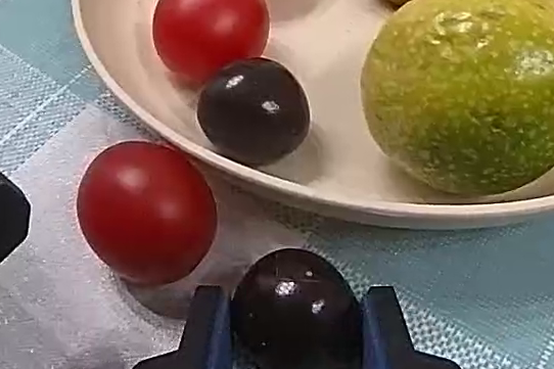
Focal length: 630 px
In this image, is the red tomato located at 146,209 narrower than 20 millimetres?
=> no
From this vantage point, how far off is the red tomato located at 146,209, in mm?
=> 123
